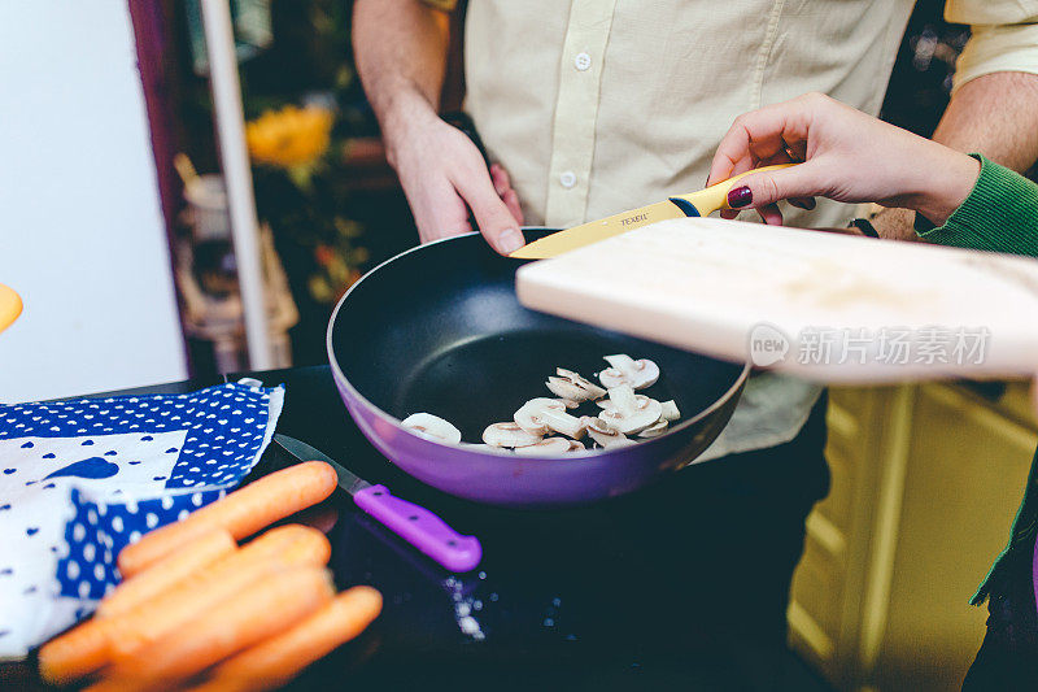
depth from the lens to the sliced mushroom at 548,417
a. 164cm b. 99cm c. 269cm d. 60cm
d
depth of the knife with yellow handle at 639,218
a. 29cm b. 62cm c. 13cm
b
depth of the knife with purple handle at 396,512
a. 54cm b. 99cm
a
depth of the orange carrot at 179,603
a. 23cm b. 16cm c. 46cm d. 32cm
c
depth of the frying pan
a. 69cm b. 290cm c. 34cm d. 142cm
a
